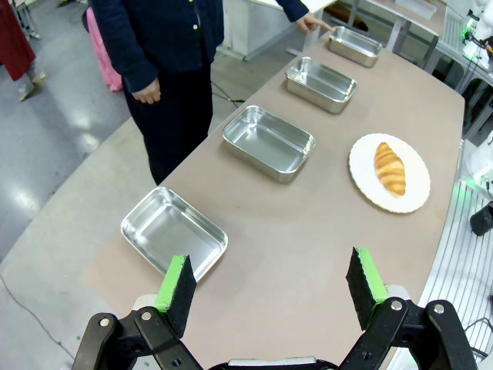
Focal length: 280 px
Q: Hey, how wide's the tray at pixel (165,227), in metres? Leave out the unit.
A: 0.129
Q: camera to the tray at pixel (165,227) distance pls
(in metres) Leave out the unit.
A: 0.528
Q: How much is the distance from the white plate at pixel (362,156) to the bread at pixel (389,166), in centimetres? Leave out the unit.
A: 7.1
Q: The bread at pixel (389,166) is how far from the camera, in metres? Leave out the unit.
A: 0.590
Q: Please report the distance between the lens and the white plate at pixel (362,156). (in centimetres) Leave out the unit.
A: 62.8
